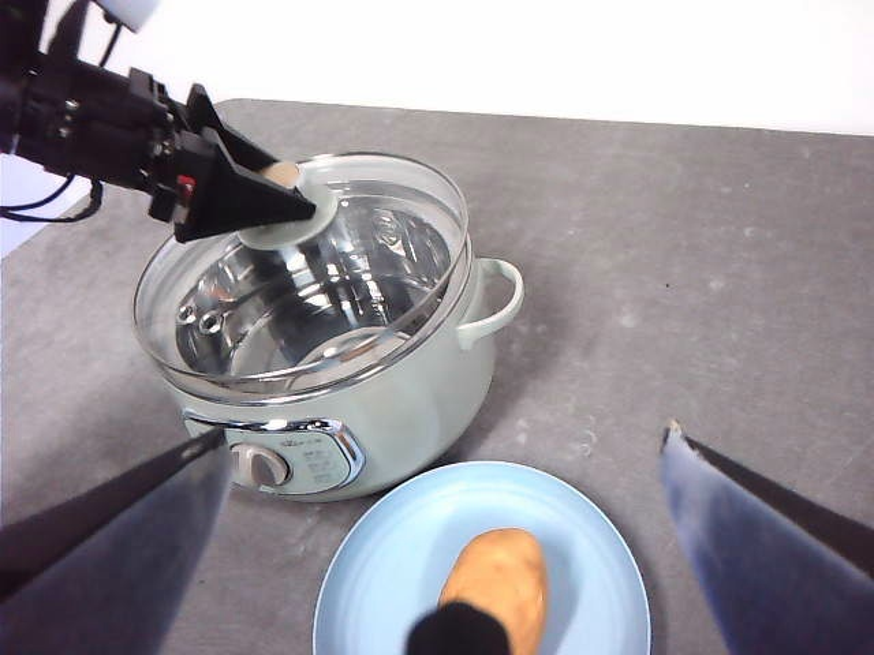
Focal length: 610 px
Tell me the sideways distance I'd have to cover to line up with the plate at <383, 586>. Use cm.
Should be 4.2 cm to the left.
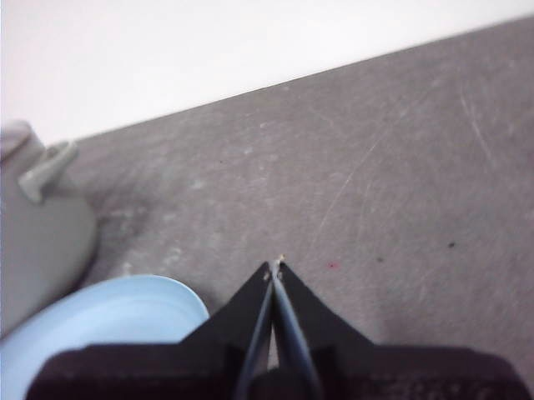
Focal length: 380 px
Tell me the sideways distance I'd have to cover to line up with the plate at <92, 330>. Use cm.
Should be 14.8 cm to the left.
